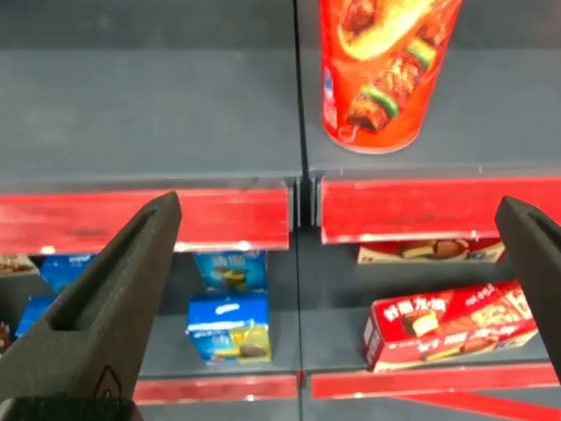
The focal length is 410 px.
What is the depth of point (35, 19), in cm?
34.0
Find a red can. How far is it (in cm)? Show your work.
Location: (383, 63)
Opposite edges: (322, 73), (436, 73)
Span in pixels = 436 − 322 = 114 px
Actual span ≈ 6.0 cm
Depth = focal length × actual span / span in pixels = 410 × 6.0 / 114 = 21.6 cm
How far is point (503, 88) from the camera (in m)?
0.282
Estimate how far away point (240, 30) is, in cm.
32.7
